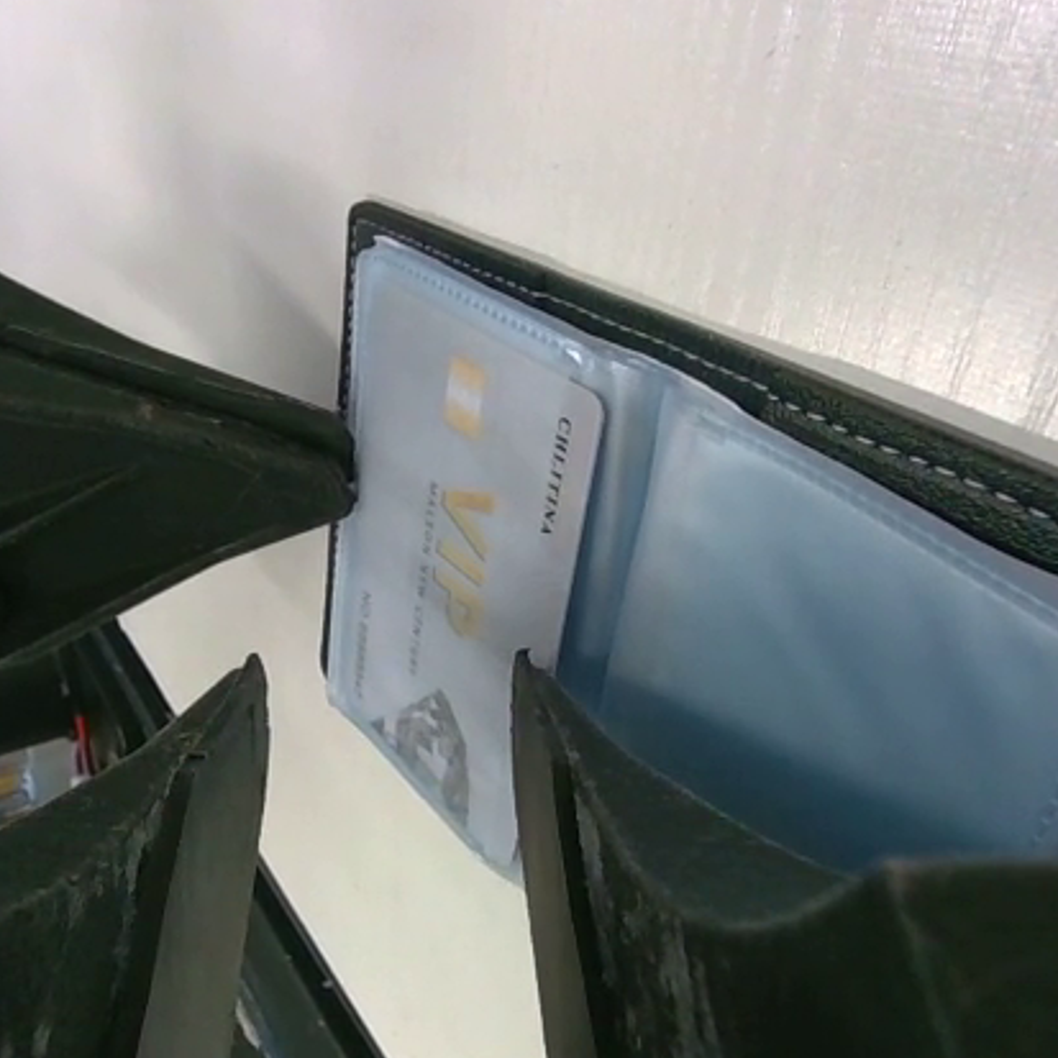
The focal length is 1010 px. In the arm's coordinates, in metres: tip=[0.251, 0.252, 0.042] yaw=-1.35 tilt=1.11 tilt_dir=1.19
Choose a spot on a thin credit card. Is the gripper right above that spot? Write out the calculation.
Thin credit card: at (477, 431)
Where the gripper would land: (499, 660)
Gap right in the image ≈ -0.005 m
Gap up in the image ≈ 0.036 m
Image right, in the arm's axes = (cos(yaw), sin(yaw)) = (cos(-1.35), sin(-1.35)) = (0.219, -0.976)
Image up, in the arm's axes = (-sin(yaw), cos(yaw)) = (0.976, 0.219)
Move = gap right × image right + gap up × image up = -0.005 × (0.219, -0.976) + 0.036 × (0.976, 0.219) = (0.034, 0.013) m
Target = tip + move = (0.251, 0.252) + (0.034, 0.013) = (0.285, 0.265) m
Length of the move = √(0.034² + 0.013²) = 0.036 m
Lined up (within 0.02 m)? 0.036 ≥ 0.02, so no
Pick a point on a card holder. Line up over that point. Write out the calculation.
Card holder: at (892, 641)
Where the gripper would land: (499, 660)
Gap right in the image ≈ 0.062 m
Gap up in the image ≈ 0.026 m
Image right, in the arm's axes = (cos(yaw), sin(yaw)) = (cos(-1.35), sin(-1.35)) = (0.219, -0.976)
Image up, in the arm's axes = (-sin(yaw), cos(yaw)) = (0.976, 0.219)
Move = gap right × image right + gap up × image up = 0.062 × (0.219, -0.976) + 0.026 × (0.976, 0.219) = (0.039, -0.055) m
Target = tip + move = (0.251, 0.252) + (0.039, -0.055) = (0.290, 0.197) m
Length of the move = √(0.039² + (-0.055)²) = 0.067 m
Lined up before the move (within 0.02 m)? 0.067 ≥ 0.02, so no
